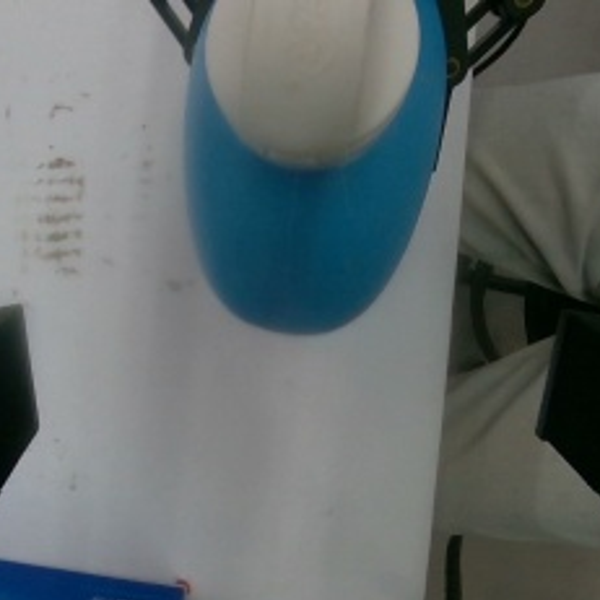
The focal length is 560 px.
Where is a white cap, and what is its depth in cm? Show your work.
Location: (310, 58)
Opposite edges: (211, 84), (409, 84)
Span in pixels = 409 - 211 = 198 px
True span ≈ 3.0 cm
Distance from the camera = focal length · true span / span in pixels = 560 · 3.0 / 198 = 8.5 cm
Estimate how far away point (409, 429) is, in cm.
32.6
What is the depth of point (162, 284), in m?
0.341
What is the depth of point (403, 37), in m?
0.079
